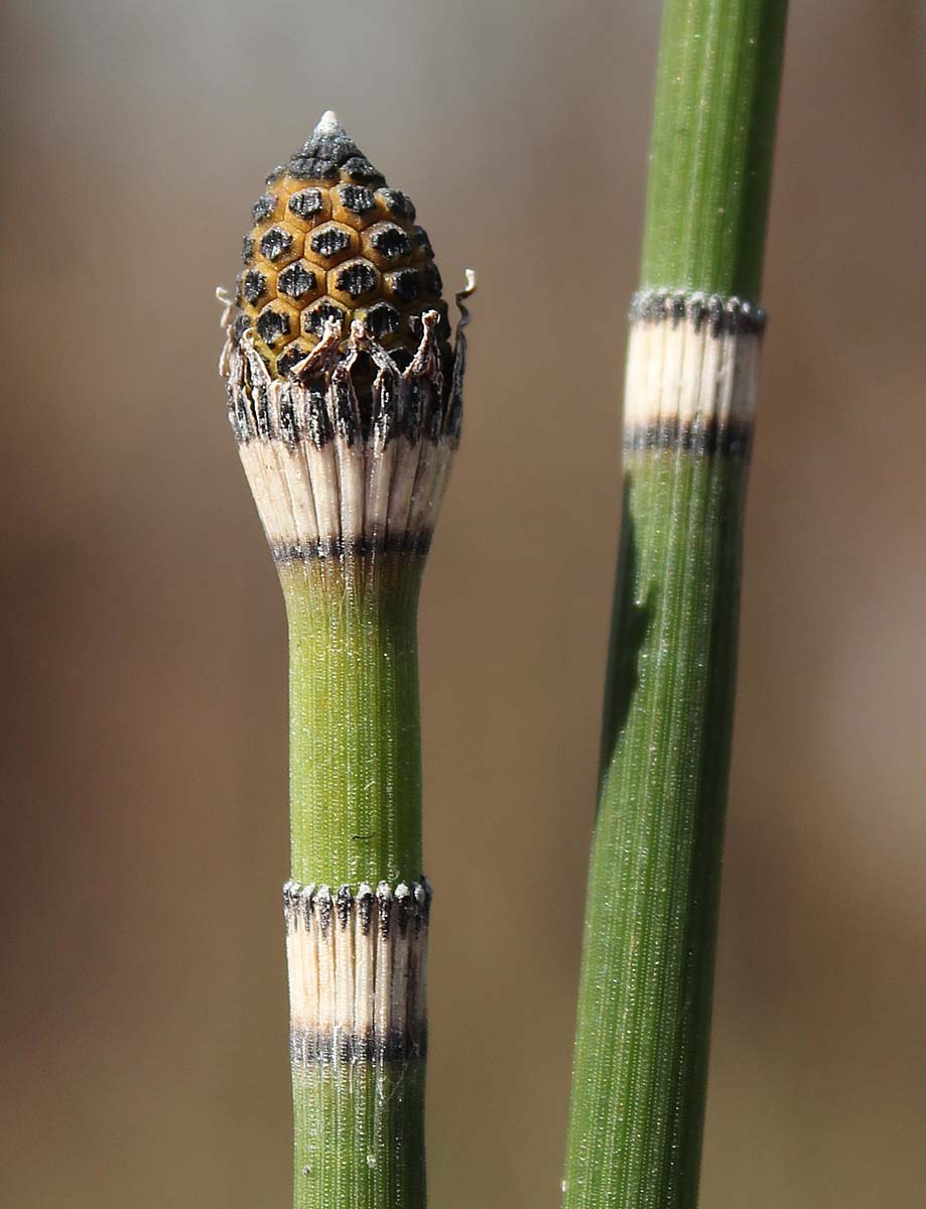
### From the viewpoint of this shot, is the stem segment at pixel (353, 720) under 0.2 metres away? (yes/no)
yes

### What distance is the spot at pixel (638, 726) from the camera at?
0.087 metres

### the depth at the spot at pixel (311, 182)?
0.081 metres

